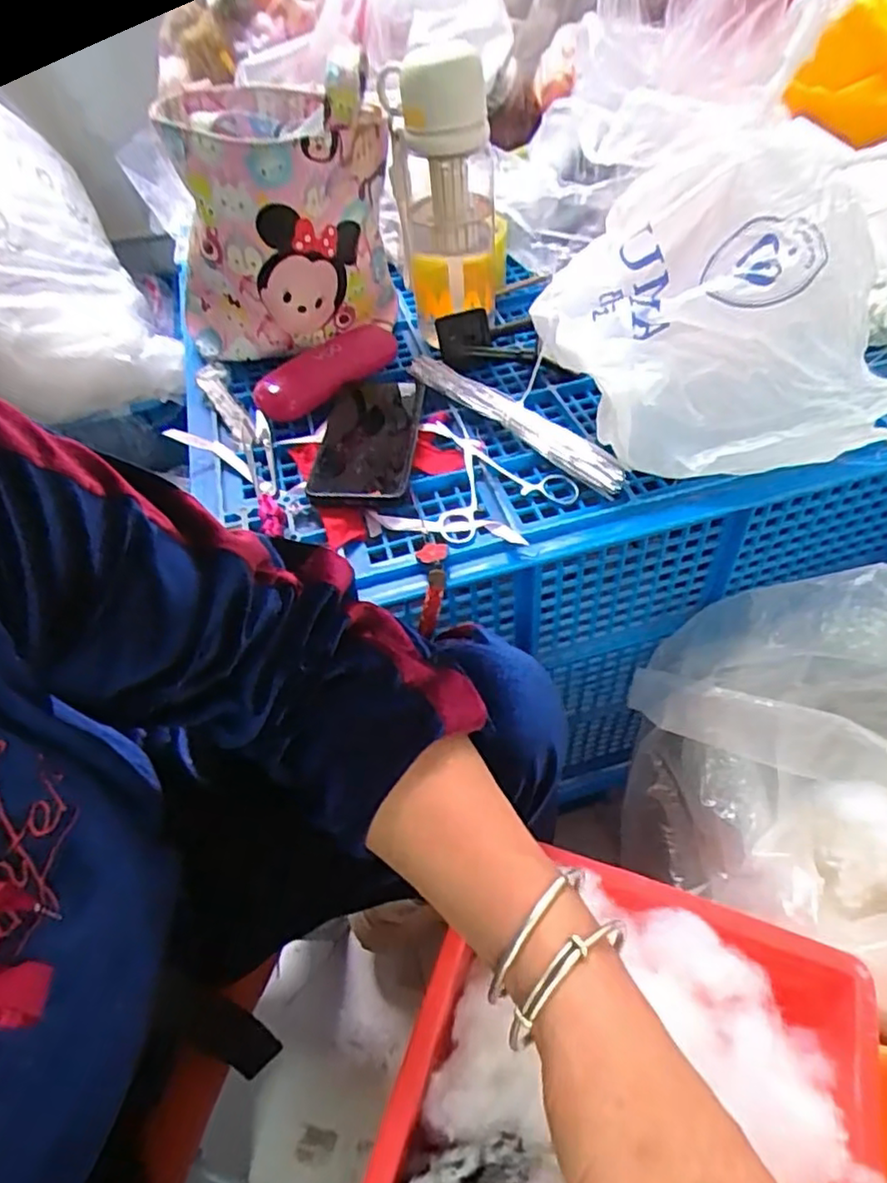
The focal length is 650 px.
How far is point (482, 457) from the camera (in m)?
0.52
